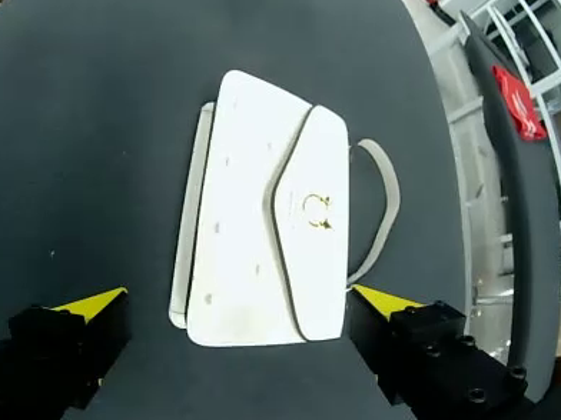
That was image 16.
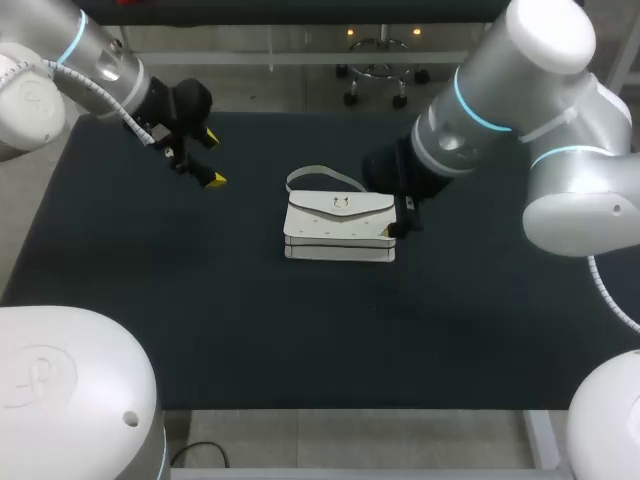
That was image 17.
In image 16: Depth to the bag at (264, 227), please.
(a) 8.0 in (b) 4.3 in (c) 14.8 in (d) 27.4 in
a
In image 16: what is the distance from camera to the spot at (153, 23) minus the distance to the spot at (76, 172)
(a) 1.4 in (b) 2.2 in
b
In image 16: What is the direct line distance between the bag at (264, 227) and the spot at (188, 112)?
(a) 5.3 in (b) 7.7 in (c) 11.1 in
a
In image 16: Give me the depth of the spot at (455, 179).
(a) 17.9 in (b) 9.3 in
a
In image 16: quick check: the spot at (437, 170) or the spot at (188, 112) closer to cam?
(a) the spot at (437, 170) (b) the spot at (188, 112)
b
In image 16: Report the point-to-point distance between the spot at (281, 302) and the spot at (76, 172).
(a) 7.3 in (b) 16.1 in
a
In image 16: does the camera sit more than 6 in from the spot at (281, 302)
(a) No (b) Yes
b
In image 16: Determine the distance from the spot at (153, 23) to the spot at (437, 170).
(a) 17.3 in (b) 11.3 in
a
